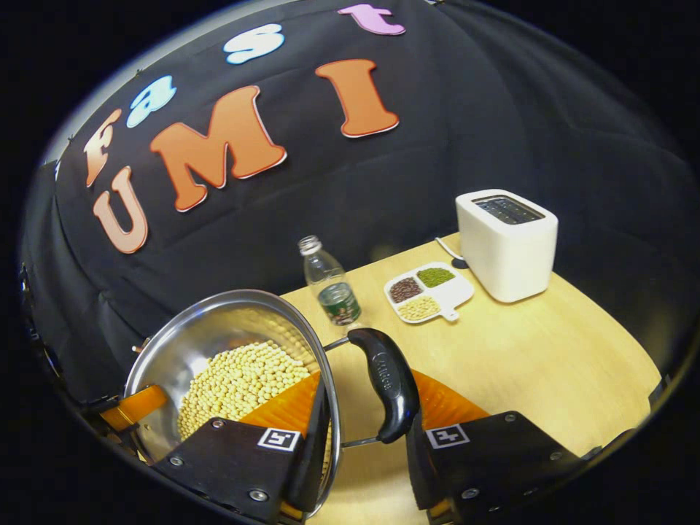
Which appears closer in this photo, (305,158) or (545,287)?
(545,287)

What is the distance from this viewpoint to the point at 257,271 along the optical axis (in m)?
0.66

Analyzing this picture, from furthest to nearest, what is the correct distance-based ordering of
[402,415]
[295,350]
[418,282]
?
[418,282] > [295,350] > [402,415]

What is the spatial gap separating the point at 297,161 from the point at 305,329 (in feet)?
1.76

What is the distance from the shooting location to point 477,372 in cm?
25.3

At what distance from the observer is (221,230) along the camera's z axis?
0.58m

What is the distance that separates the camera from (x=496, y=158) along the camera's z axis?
0.57 m

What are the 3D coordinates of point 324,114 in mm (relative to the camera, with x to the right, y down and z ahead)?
(-69, -436, 486)

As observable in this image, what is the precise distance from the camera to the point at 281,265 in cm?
66.9

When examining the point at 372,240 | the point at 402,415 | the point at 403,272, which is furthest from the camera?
the point at 372,240

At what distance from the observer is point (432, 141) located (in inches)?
21.81

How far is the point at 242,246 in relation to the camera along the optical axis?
2.021 feet

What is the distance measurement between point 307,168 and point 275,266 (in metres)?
0.33

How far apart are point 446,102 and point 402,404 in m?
0.78

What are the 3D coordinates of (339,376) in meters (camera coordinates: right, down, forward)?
(-0.019, 0.209, 0.336)

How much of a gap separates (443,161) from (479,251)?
1.258 feet

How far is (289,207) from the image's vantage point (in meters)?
0.59

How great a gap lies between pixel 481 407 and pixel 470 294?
0.750 ft

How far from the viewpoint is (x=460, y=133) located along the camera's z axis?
0.54m

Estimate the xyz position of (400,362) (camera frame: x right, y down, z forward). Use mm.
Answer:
(26, 58, 107)

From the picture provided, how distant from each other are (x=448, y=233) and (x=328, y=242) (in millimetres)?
382

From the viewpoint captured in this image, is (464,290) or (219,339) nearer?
(219,339)

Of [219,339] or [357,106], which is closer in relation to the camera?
[219,339]
